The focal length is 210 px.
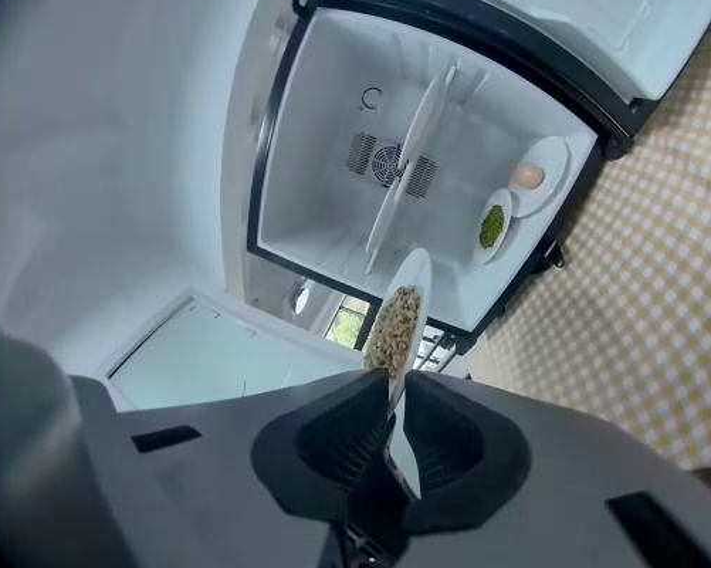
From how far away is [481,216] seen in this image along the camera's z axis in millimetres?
404

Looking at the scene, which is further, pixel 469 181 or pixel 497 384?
pixel 469 181

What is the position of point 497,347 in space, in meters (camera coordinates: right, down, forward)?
(0.263, 0.125, 0.345)

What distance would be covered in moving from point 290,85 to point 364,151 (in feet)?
0.75

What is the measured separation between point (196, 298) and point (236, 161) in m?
1.13

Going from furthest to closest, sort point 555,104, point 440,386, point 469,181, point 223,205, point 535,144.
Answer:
point 223,205
point 469,181
point 535,144
point 555,104
point 440,386

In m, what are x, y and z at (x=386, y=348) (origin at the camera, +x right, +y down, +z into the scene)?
(0.019, 0.041, 0.131)

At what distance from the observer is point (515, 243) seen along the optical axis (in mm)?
282

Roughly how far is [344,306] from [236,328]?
2886 mm

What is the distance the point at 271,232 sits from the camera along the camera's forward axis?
0.37m

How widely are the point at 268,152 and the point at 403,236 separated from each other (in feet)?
1.12

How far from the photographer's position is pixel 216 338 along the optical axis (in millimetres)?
1470

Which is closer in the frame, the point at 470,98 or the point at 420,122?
the point at 420,122

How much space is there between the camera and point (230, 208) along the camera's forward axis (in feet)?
4.70

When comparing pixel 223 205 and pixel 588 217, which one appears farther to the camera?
pixel 223 205

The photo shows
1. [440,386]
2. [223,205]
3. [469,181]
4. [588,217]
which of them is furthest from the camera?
[223,205]

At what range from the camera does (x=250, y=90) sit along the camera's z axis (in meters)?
1.00

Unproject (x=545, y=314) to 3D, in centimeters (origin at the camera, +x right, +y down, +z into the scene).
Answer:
(28.2, 5.2, 24.6)

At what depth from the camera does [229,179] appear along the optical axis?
4.231 ft

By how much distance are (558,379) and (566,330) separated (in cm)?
6.7

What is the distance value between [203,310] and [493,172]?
2.02 meters

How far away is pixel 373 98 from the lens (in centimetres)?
35.6

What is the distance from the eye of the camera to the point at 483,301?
1.105 ft
